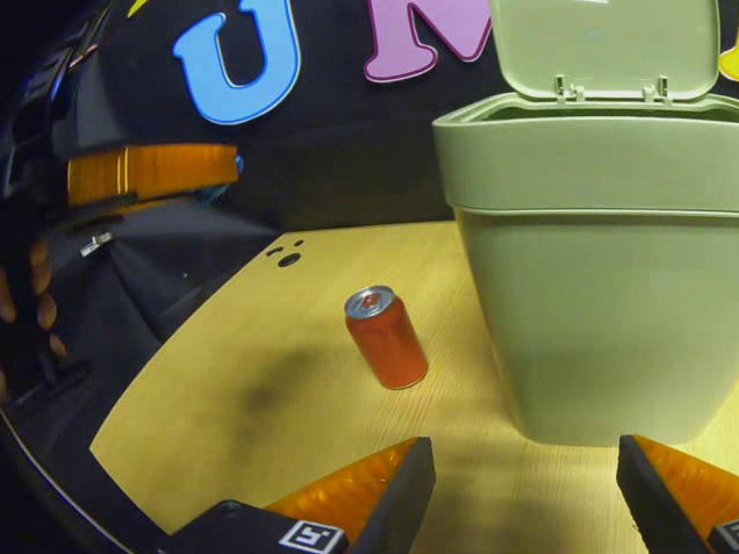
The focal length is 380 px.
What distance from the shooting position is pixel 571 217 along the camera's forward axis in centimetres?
13.8

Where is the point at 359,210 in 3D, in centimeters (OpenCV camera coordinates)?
(-2.5, -14.5, 73.5)

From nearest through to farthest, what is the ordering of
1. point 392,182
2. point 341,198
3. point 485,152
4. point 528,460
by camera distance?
point 485,152
point 528,460
point 392,182
point 341,198

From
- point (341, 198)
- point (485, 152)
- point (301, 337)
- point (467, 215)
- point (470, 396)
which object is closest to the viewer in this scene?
point (485, 152)

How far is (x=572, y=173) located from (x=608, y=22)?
0.218 meters

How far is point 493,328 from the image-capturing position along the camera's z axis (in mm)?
218

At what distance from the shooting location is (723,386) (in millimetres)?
148

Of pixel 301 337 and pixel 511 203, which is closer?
pixel 511 203

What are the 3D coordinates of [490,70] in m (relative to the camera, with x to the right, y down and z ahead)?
(0.131, -0.318, 0.415)

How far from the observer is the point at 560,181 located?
13.0 cm

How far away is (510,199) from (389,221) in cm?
59.2

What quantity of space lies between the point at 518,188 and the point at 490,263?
52 millimetres

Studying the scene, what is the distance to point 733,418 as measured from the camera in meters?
0.185

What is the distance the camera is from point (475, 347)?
409 mm

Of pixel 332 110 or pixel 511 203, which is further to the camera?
pixel 332 110

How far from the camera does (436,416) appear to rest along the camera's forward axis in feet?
1.142

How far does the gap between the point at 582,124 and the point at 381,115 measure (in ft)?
1.596

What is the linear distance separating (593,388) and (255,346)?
497mm

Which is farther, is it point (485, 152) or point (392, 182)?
point (392, 182)

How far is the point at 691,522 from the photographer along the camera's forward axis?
0.162 ft

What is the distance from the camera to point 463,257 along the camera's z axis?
22.92 inches

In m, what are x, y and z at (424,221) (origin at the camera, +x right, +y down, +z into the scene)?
(0.101, -0.119, 0.697)

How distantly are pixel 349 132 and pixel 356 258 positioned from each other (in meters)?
0.253
